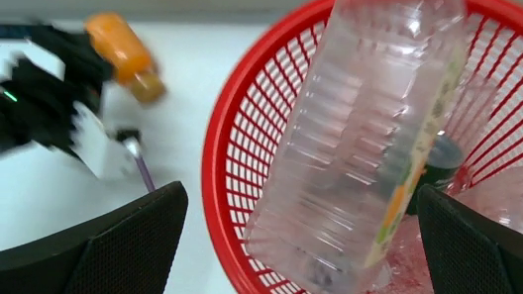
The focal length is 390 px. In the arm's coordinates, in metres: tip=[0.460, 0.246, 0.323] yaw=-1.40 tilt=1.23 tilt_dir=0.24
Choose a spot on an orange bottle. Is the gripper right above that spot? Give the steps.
Orange bottle: at (115, 42)
Spot straight below the gripper: (328, 219)
Offset right in the image ≈ -0.297 m
Offset up in the image ≈ 0.251 m
Image right, in the arm's axes = (cos(yaw), sin(yaw)) = (cos(-1.40), sin(-1.40)) = (0.170, -0.985)
Image up, in the arm's axes = (-sin(yaw), cos(yaw)) = (0.985, 0.170)
Move = offset right × image right + offset up × image up = -0.297 × (0.170, -0.985) + 0.251 × (0.985, 0.170) = (0.197, 0.335) m
Target = tip + move = (0.460, 0.246) + (0.197, 0.335) = (0.657, 0.581) m
Length of the move = √(0.197² + 0.335²) = 0.389 m
Lined up (within 0.02 m)? 0.389 ≥ 0.02, so no
